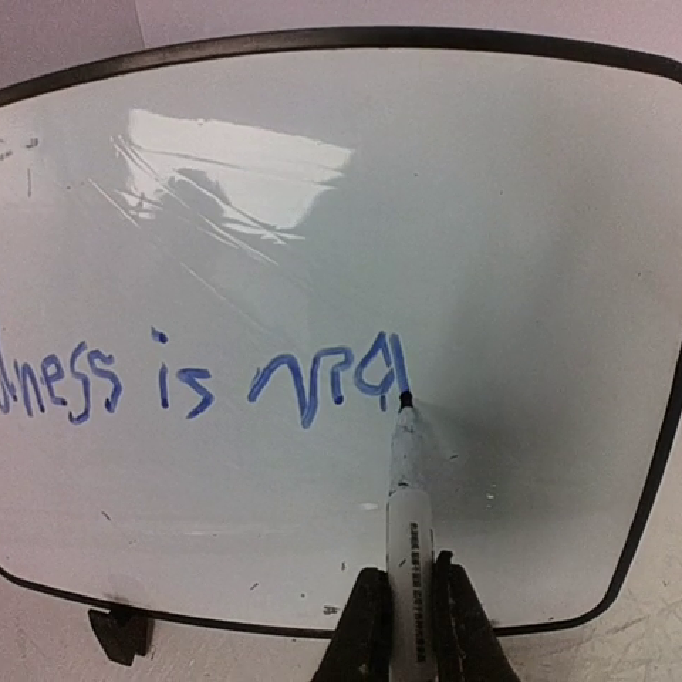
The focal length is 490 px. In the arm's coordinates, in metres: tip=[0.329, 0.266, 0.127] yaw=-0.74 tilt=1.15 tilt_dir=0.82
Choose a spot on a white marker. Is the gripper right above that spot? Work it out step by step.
White marker: pixel (411, 554)
Spot straight below the gripper: (419, 588)
Offset right in the image ≈ -0.002 m
Offset up in the image ≈ 0.005 m
Image right, in the arm's axes = (cos(yaw), sin(yaw)) = (cos(-0.74), sin(-0.74)) = (0.738, -0.674)
Image up, in the arm's axes = (-sin(yaw), cos(yaw)) = (0.674, 0.738)
Move = offset right × image right + offset up × image up = -0.002 × (0.738, -0.674) + 0.005 × (0.674, 0.738) = (0.002, 0.005) m
Target = tip + move = (0.329, 0.266) + (0.002, 0.005) = (0.331, 0.271) m
Length of the move = √(0.002² + 0.005²) = 0.005 m
Lined up (within 0.02 m)? 0.005 < 0.02, so yes
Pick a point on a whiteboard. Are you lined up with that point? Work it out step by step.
Whiteboard: pixel (243, 245)
Spot straight below the gripper: (419, 588)
Offset right in the image ≈ -0.044 m
Offset up in the image ≈ 0.072 m
Image right, in the arm's axes = (cos(yaw), sin(yaw)) = (cos(-0.74), sin(-0.74)) = (0.738, -0.674)
Image up, in the arm's axes = (-sin(yaw), cos(yaw)) = (0.674, 0.738)
Move = offset right × image right + offset up × image up = -0.044 × (0.738, -0.674) + 0.072 × (0.674, 0.738) = (0.016, 0.083) m
Target = tip + move = (0.329, 0.266) + (0.016, 0.083) = (0.345, 0.349) m
Length of the move = √(0.016² + 0.083²) = 0.085 m
Lined up (within 0.02 m)? 0.085 ≥ 0.02, so no
